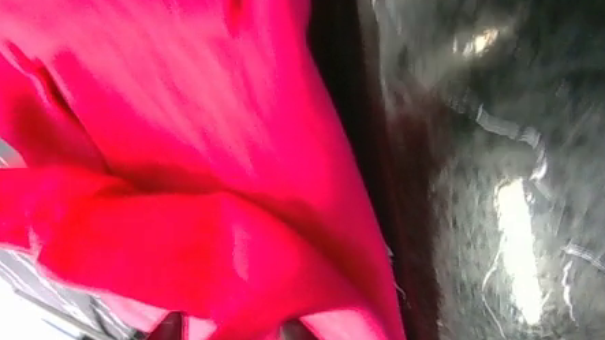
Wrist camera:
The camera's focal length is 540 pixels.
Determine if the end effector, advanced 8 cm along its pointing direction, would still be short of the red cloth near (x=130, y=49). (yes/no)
no

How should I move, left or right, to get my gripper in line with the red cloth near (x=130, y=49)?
left

